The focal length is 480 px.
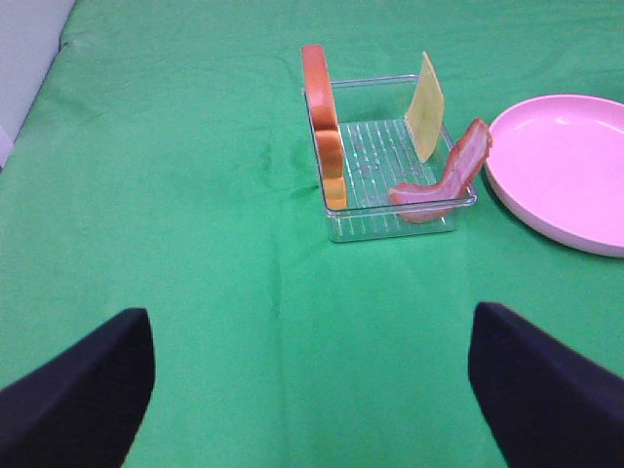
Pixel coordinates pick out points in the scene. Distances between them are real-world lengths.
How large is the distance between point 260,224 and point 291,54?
298 millimetres

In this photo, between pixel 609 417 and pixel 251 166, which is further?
pixel 251 166

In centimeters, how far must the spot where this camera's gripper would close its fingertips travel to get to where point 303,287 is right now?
29.5

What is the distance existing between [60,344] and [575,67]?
65.5 centimetres

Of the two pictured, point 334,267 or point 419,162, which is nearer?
point 334,267

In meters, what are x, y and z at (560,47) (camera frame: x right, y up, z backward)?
(0.336, 0.222, -0.654)

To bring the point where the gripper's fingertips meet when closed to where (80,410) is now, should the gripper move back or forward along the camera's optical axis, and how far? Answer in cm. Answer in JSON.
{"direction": "back", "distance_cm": 3.6}

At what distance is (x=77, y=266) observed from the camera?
0.431 m

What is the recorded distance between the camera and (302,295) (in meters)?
0.409

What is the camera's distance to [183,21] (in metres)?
0.710

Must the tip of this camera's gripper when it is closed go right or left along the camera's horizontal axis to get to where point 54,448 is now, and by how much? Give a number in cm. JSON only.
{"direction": "left", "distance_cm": 4.0}

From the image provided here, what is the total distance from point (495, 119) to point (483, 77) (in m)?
0.130

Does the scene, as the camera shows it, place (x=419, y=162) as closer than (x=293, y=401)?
No

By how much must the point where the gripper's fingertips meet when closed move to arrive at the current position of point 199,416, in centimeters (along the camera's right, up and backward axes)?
(-7.9, -11.4, -22.6)

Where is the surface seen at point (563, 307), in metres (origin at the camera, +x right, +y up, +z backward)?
(0.208, -0.078, -0.399)

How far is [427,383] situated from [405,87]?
32.5 cm

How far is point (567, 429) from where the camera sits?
8.1 centimetres

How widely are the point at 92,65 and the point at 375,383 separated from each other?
21.29 inches

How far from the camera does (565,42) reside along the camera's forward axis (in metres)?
0.663

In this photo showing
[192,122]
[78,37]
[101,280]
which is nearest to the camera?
[101,280]

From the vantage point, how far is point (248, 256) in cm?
43.6

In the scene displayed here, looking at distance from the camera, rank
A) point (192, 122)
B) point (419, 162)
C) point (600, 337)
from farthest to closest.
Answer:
point (192, 122) → point (419, 162) → point (600, 337)

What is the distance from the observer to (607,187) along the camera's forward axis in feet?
1.565

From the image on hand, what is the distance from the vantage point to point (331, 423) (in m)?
0.342

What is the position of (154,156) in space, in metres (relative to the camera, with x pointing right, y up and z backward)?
(-0.169, 0.061, -0.524)

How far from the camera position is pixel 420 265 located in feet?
1.404

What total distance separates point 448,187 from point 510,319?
1.163 ft
